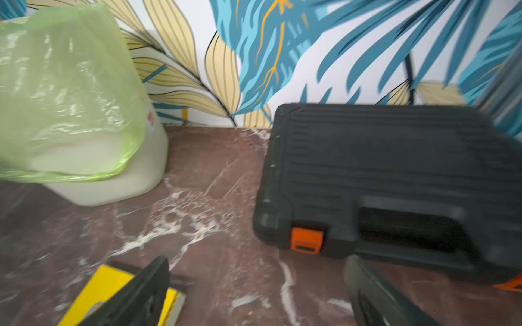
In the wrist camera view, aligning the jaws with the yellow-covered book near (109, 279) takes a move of 0.21 metres to the left and 0.17 metres down.
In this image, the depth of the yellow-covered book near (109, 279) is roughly 0.26 metres.
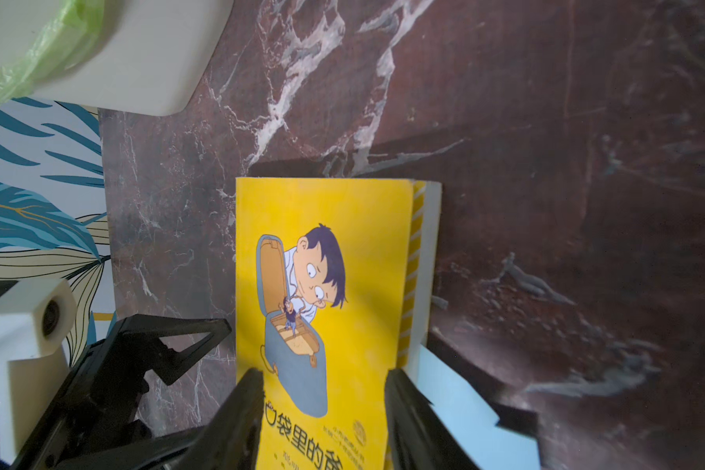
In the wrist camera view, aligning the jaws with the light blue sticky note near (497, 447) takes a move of 0.07 metres to the right and 0.03 metres down.
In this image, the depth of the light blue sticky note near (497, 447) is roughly 0.11 metres.
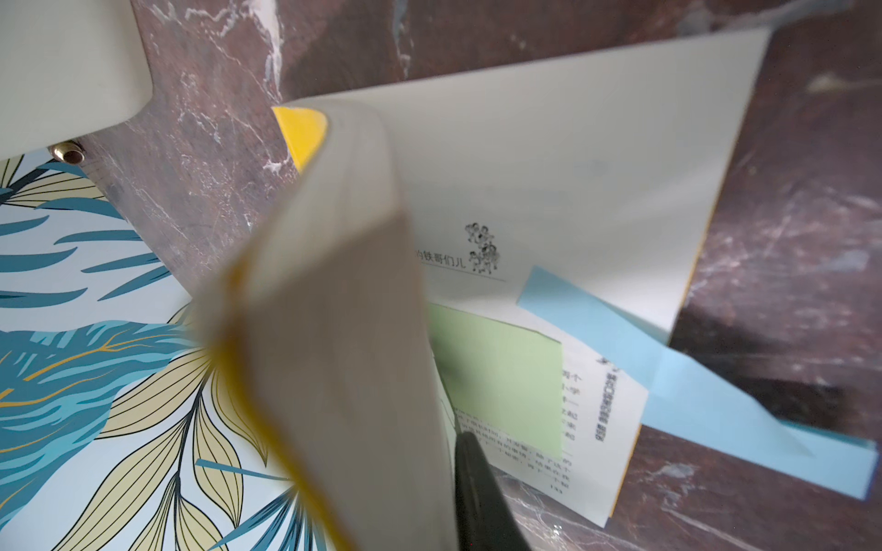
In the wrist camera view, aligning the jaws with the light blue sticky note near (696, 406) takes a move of 0.08 metres to the right and 0.01 metres up.
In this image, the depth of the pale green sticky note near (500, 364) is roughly 0.14 metres.
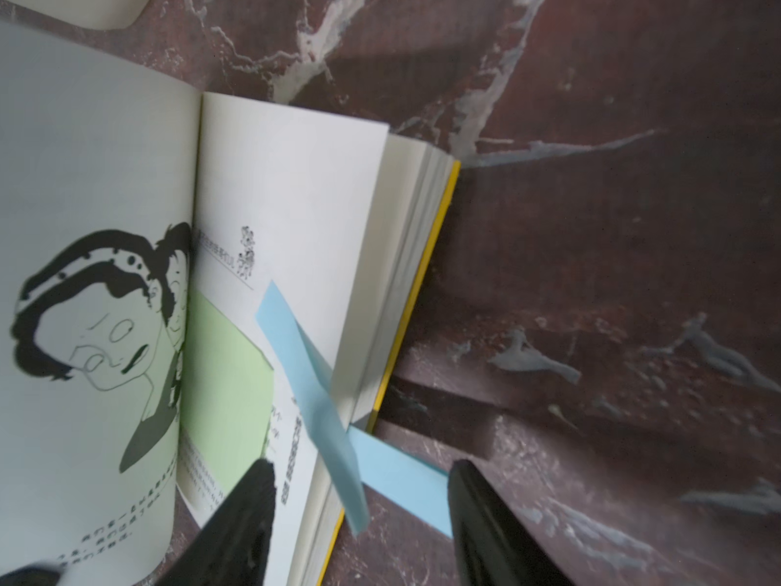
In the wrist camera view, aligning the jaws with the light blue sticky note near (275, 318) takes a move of 0.03 metres to the left and 0.02 metres up.
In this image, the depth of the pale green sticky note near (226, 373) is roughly 0.15 metres.
